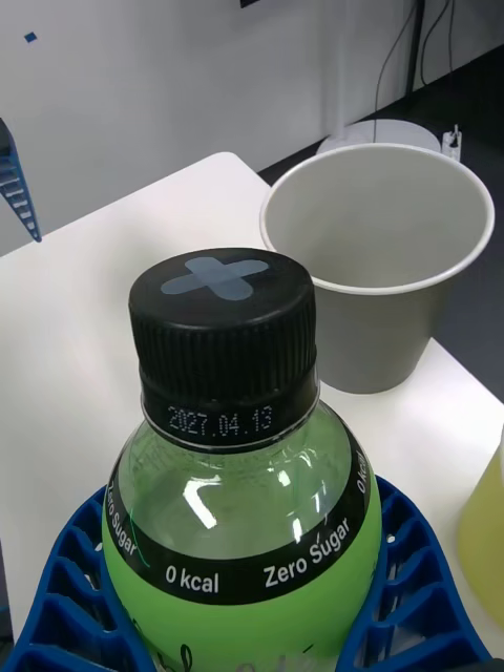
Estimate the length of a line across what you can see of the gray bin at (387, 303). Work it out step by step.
Actual span ~ 22.5 cm
Edges: (347, 146), (428, 341)
Span in pixels = sqrt((428 - 347)**2 + (341 - 146)**2) = 211 px
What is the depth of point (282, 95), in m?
1.862
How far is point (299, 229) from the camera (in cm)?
48.0
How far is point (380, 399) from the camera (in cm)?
51.8
